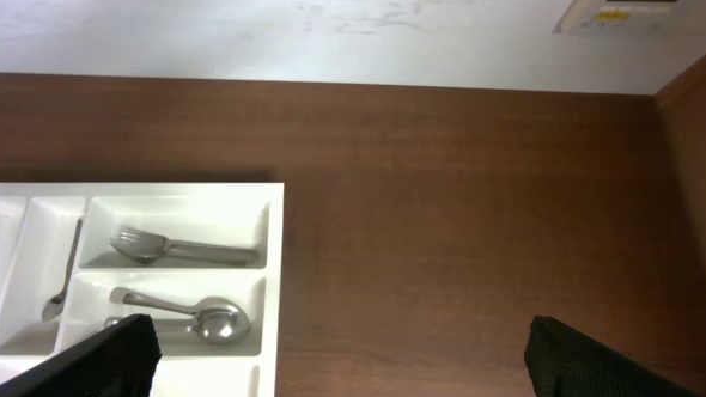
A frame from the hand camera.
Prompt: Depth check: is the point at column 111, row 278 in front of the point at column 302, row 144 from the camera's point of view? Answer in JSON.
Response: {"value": true}

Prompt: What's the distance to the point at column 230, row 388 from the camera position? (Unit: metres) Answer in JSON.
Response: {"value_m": 0.480}

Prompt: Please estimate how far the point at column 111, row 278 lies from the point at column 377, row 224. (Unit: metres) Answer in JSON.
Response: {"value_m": 0.360}

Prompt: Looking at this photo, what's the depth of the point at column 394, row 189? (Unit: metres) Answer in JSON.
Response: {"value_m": 0.580}

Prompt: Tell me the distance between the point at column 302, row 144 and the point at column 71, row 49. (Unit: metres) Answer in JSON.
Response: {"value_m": 0.385}

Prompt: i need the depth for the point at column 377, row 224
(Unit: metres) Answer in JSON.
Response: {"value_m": 0.560}

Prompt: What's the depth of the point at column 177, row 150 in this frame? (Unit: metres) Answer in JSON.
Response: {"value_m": 0.588}

